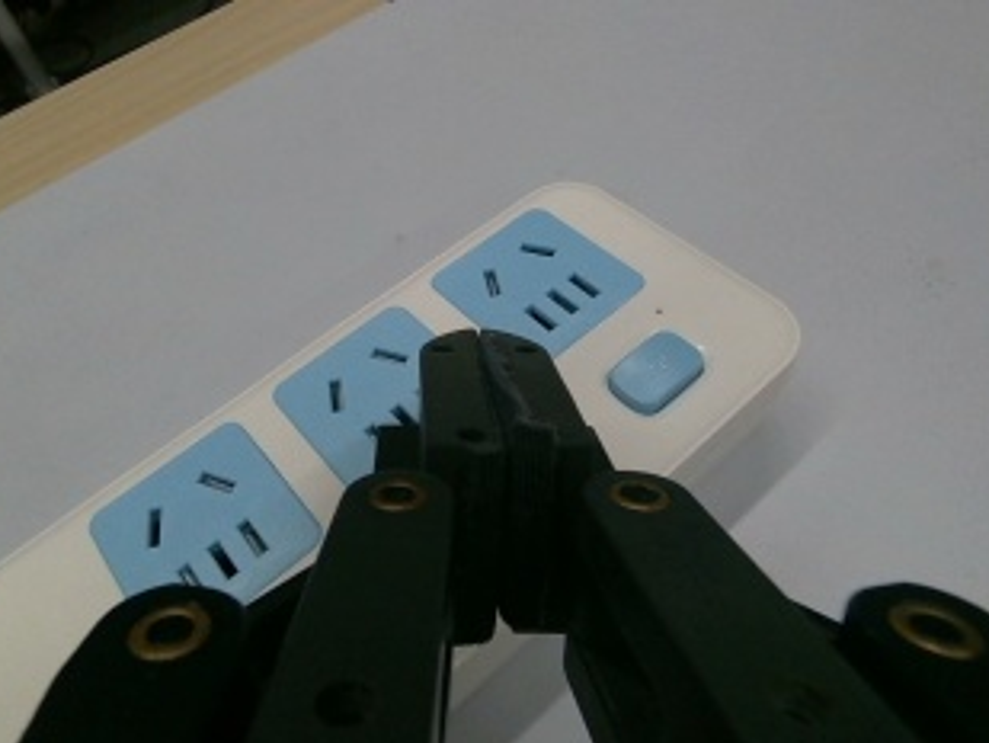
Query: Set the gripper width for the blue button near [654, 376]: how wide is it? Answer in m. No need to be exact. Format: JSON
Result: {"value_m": 0.01}
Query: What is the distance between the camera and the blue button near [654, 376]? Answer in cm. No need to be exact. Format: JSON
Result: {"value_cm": 13}
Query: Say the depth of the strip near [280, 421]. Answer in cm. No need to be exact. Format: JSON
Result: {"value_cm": 14}
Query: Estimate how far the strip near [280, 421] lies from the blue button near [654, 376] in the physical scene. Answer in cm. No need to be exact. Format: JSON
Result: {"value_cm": 7}
